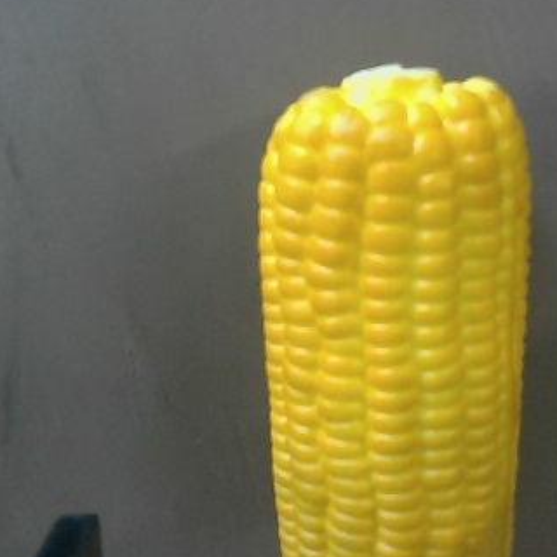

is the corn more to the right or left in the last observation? right
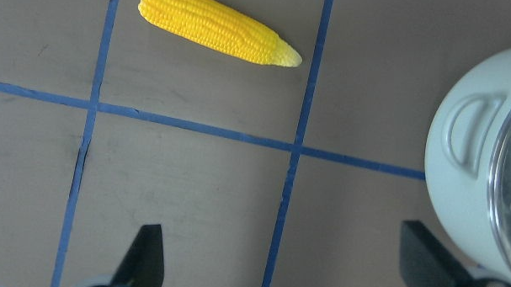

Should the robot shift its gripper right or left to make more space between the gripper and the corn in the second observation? right
